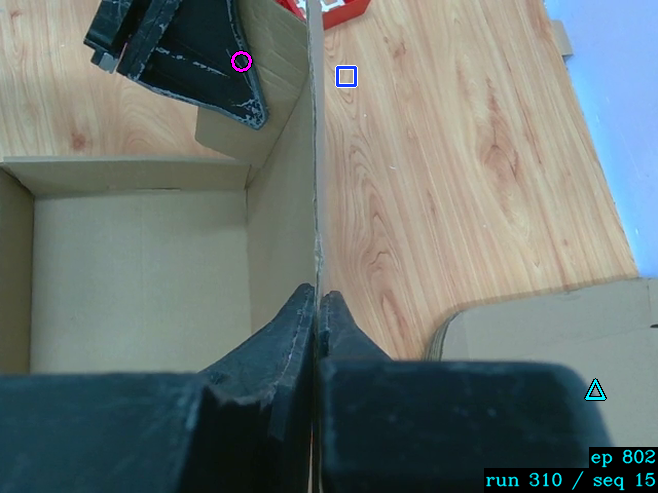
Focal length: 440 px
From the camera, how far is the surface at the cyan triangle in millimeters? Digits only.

477

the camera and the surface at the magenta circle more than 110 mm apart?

yes

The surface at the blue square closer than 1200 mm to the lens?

yes

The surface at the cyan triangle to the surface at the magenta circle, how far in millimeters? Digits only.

491

